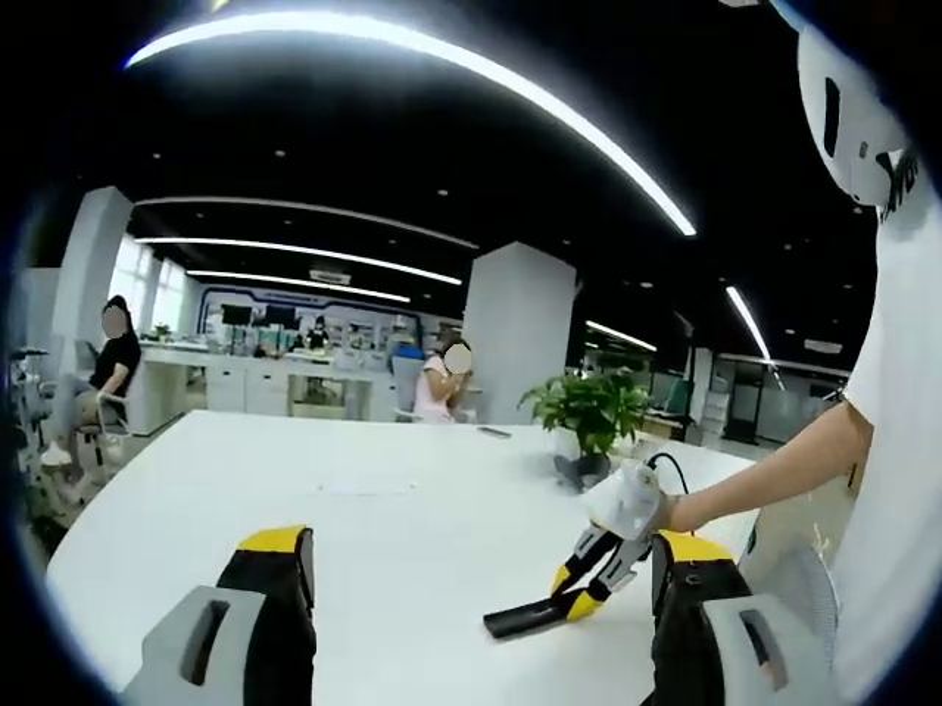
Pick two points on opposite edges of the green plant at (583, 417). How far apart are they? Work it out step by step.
Physical span ≈ 21.7 cm
Edges: (582, 378), (584, 453)
Span in the image = sqrt((584 - 582)^2 + (453 - 378)^2) = 75 px
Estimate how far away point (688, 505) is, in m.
0.261
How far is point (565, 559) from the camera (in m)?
0.430
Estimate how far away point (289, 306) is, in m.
3.973
